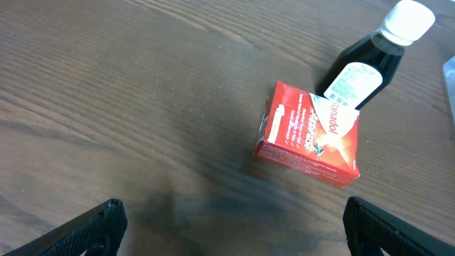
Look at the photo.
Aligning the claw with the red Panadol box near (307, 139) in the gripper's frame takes 6.7 centimetres to the right and 2.2 centimetres down.
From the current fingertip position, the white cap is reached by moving 13.7 centimetres to the right, 6.9 centimetres up and 12.1 centimetres forward.
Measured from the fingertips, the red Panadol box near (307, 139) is 12.2 centimetres away.
